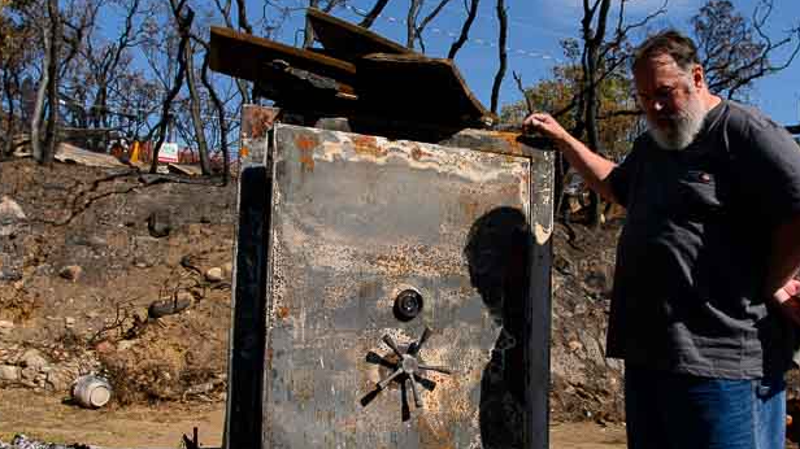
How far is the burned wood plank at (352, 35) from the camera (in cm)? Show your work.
Edges: (306, 15), (411, 52)
Physical size ≈ 39.0 cm
Size in the image = sqrt((411 - 306)^2 + (52 - 15)^2) = 111 px
Focal length ≈ 860 px
Depth = focal length * physical size / size in the image = 860 * 39.0 / 111 = 302.2 cm
